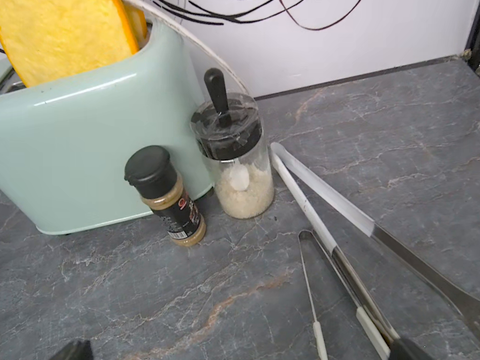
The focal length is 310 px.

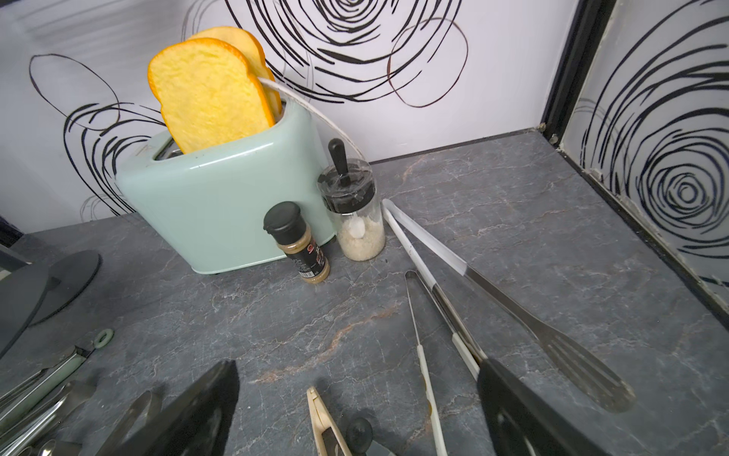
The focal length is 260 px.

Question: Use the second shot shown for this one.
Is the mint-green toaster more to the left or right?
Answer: left

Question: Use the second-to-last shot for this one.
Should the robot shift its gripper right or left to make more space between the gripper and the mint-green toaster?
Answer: right

